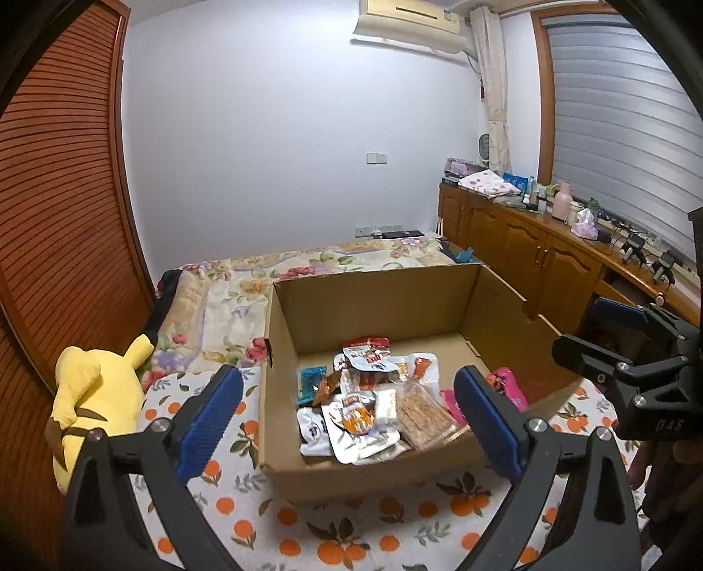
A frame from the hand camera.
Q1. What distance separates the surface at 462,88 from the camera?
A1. It's 166.4 centimeters away.

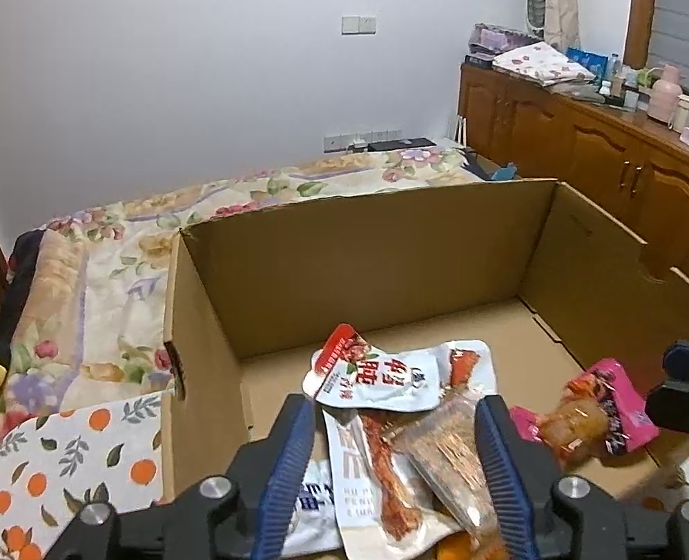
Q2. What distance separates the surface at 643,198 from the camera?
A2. It's 117.4 centimeters away.

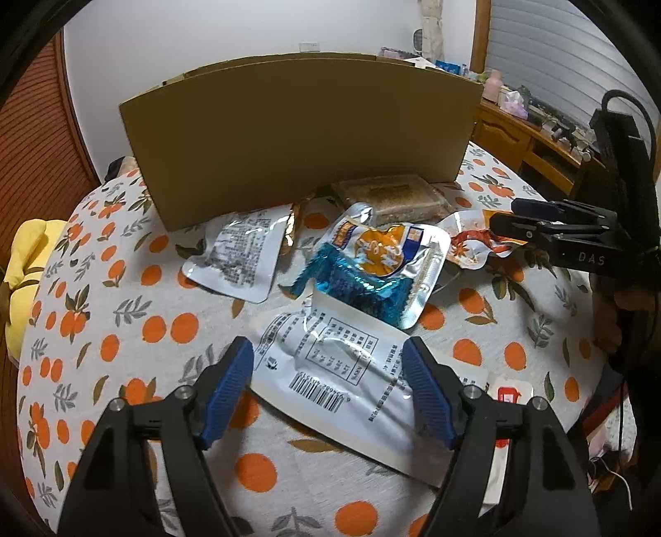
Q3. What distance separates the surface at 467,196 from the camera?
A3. It's 23.7 centimeters away.

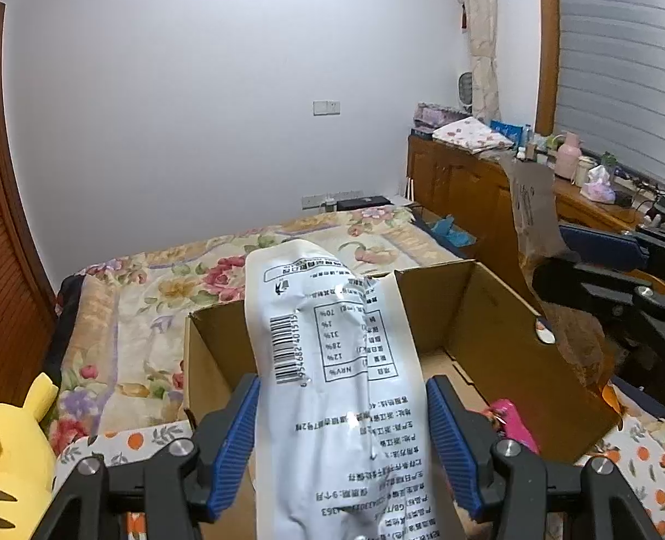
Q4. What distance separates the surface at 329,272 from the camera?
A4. It's 12.9 centimeters away.

